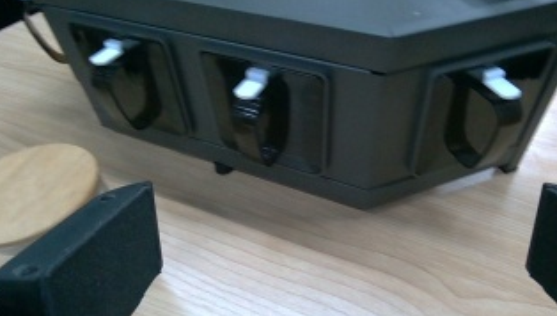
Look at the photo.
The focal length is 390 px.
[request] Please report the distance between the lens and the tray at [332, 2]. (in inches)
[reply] That's 9.6 in.
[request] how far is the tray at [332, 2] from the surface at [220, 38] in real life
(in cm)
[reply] I get 7.7 cm.
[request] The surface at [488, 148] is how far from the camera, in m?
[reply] Around 0.208 m.
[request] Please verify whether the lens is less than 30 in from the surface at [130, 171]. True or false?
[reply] True
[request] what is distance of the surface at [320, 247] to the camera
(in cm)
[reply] Around 24.6 cm.
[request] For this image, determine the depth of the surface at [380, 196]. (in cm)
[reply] It's roughly 25.0 cm from the lens.
